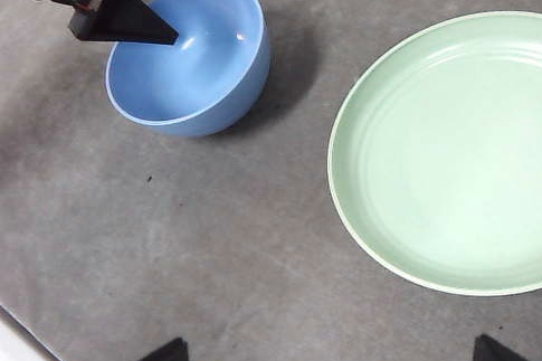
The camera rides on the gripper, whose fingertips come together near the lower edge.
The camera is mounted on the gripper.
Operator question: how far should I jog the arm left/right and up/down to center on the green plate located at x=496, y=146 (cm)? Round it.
The offset is 11 cm to the right and 0 cm up.
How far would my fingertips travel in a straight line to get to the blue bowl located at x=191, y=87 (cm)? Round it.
About 37 cm.
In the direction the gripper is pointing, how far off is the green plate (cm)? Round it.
Approx. 23 cm.
